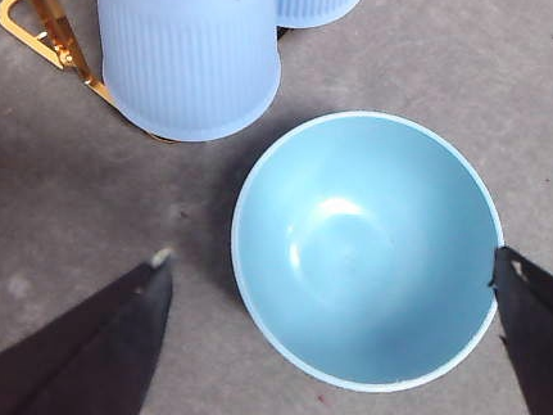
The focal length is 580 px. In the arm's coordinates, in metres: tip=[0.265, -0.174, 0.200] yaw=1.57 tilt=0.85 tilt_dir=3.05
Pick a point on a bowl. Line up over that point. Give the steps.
Bowl: pixel (366, 237)
Where the gripper would land: (304, 352)
Error right in the picture ≈ 0.033 m
Error up in the picture ≈ 0.062 m
Picture right, in the arm's axes = (cos(yaw), sin(yaw)) = (cos(1.57), sin(1.57)) = (0.001, 1.000)
Picture up, in the arm's axes = (-sin(yaw), cos(yaw)) = (-1.000, 0.001)
Move = error right * picture right + error up * picture up = 0.033 * (0.001, 1.000) + 0.062 * (-1.000, 0.001) = (-0.062, 0.033) m
Target = tip + move = (0.265, -0.174) + (-0.062, 0.033) = (0.203, -0.141) m
Length of the move = sqrt((-0.062)^2 + 0.033^2) = 0.070 m
Lined up to begin with (within 0.02 m)? 0.070 >= 0.02, so no
